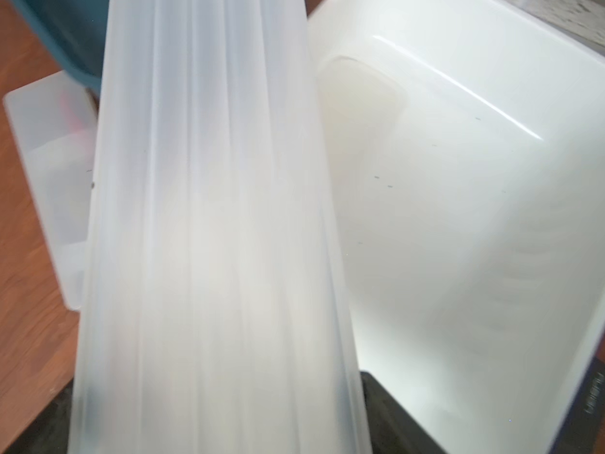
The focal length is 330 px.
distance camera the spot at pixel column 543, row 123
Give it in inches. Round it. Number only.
13
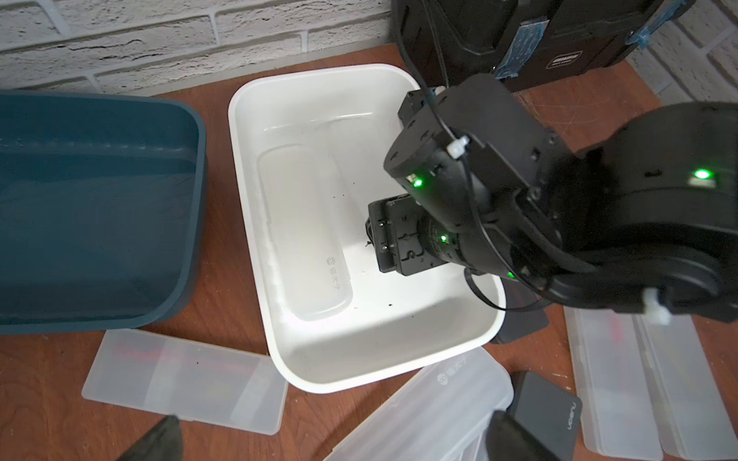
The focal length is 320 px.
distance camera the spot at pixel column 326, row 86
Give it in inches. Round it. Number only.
17
